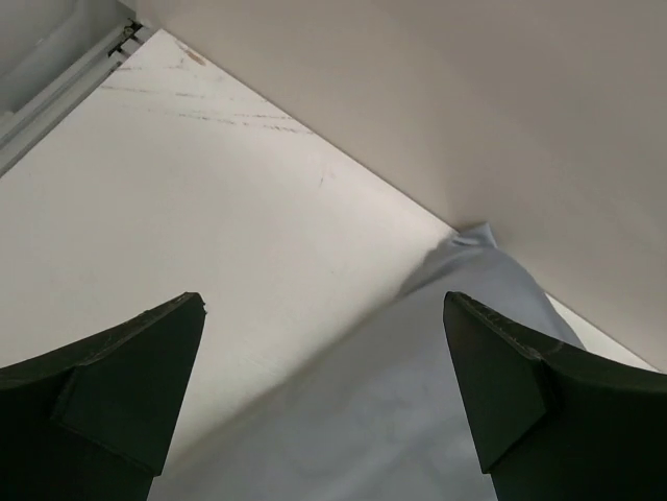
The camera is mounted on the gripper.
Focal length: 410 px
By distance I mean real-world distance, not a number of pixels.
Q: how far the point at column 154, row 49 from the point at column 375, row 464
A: It's about 58.3 cm.
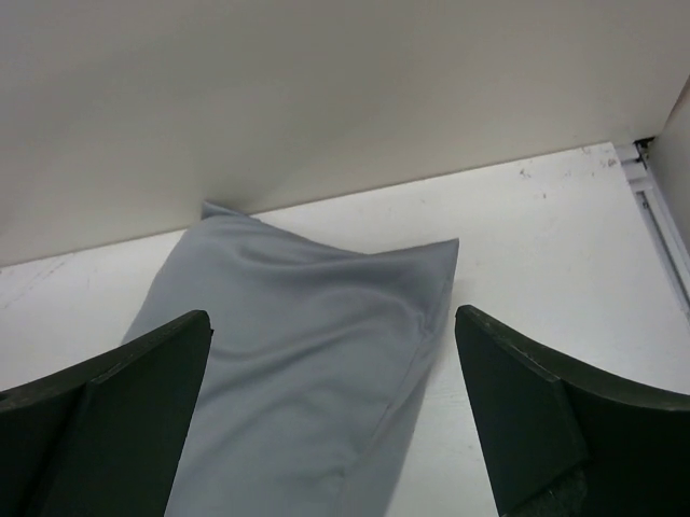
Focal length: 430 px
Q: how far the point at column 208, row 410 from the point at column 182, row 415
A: It's about 37.7 cm.
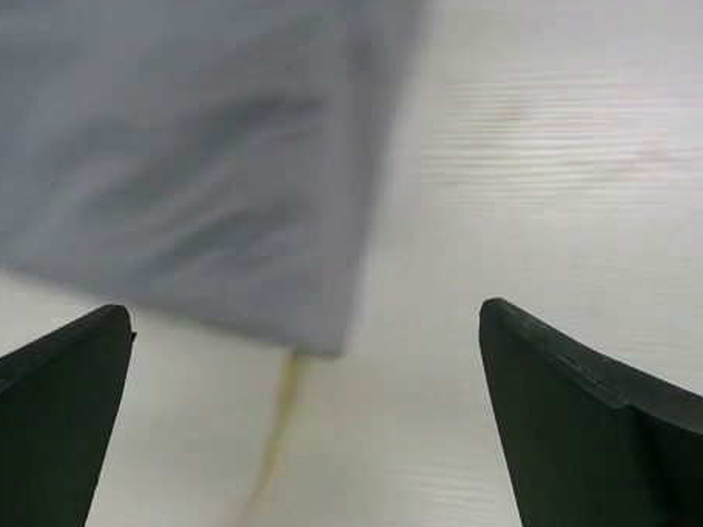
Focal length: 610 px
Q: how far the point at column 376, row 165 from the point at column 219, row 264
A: It's about 9.5 cm.
